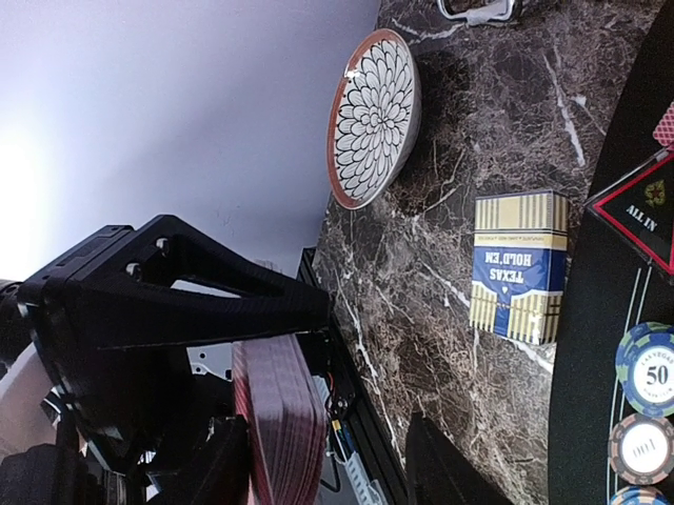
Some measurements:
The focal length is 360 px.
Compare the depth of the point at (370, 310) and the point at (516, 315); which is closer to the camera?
the point at (516, 315)
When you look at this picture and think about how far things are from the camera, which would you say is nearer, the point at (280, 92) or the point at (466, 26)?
the point at (466, 26)
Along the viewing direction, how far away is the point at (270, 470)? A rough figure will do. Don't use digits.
seven centimetres
